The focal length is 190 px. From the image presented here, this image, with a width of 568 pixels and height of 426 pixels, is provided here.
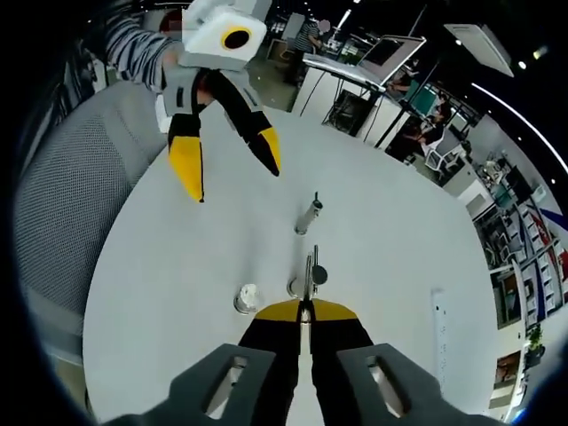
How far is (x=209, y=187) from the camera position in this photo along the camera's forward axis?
256mm

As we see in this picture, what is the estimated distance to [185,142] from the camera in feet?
0.380

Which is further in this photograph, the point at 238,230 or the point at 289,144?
the point at 289,144

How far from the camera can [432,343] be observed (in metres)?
0.223

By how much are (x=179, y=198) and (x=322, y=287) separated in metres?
0.231

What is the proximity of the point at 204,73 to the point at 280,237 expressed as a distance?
0.219 metres

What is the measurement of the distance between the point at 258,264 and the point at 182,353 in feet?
0.478

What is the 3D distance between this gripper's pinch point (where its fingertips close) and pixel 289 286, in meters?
0.093

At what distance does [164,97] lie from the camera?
10.2 cm

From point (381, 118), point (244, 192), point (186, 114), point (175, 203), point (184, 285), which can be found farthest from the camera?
point (381, 118)

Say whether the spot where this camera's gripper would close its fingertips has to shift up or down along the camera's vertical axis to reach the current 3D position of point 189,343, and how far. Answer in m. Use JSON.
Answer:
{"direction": "down", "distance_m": 0.071}

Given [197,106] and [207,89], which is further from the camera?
[207,89]

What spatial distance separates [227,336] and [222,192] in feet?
0.638

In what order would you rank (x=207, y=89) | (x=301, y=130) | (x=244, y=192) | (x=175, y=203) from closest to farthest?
(x=207, y=89) < (x=175, y=203) < (x=244, y=192) < (x=301, y=130)

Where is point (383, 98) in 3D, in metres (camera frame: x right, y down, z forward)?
(0.870, -1.168, 1.437)

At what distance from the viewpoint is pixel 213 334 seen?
6.22 inches

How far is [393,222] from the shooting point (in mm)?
357

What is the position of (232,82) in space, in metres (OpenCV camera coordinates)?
(-0.064, -0.137, 0.147)

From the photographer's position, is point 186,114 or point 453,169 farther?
point 453,169

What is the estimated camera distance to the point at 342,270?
0.254m

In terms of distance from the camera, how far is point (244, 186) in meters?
0.278

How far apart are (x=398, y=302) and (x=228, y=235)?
27.9 centimetres

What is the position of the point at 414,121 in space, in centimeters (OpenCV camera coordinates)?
(146.9, -118.5, 175.1)

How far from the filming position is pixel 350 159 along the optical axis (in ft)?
1.409

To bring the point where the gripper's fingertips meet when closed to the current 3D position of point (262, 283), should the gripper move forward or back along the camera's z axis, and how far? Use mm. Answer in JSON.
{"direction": "forward", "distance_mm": 84}

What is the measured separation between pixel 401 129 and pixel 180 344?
101.71 inches

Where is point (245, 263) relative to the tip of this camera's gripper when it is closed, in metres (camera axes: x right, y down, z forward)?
(-0.064, -0.007, 0.091)
